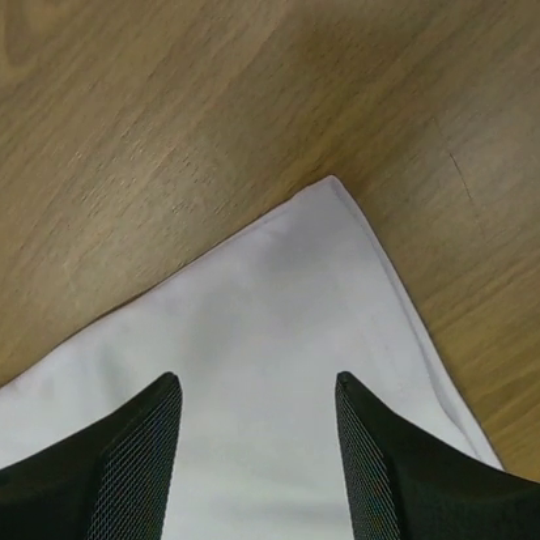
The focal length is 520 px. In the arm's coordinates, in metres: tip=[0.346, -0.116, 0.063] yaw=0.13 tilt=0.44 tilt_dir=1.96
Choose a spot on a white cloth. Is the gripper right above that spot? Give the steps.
White cloth: pixel (300, 301)
Where the gripper would land: (275, 309)
Gap right in the picture ≈ 0.009 m
Gap up in the picture ≈ 0.004 m
Picture right, in the arm's axes = (cos(yaw), sin(yaw)) = (cos(0.13), sin(0.13)) = (0.992, 0.130)
Picture up, in the arm's axes = (-sin(yaw), cos(yaw)) = (-0.130, 0.992)
Move = gap right × picture right + gap up × picture up = 0.009 × (0.992, 0.130) + 0.004 × (-0.130, 0.992) = (0.008, 0.005) m
Target = tip + move = (0.346, -0.116) + (0.008, 0.005) = (0.354, -0.111) m
Distance to move = √(0.008² + 0.005²) = 0.009 m
Lined up (within 0.02 m)? 0.009 < 0.02, so yes
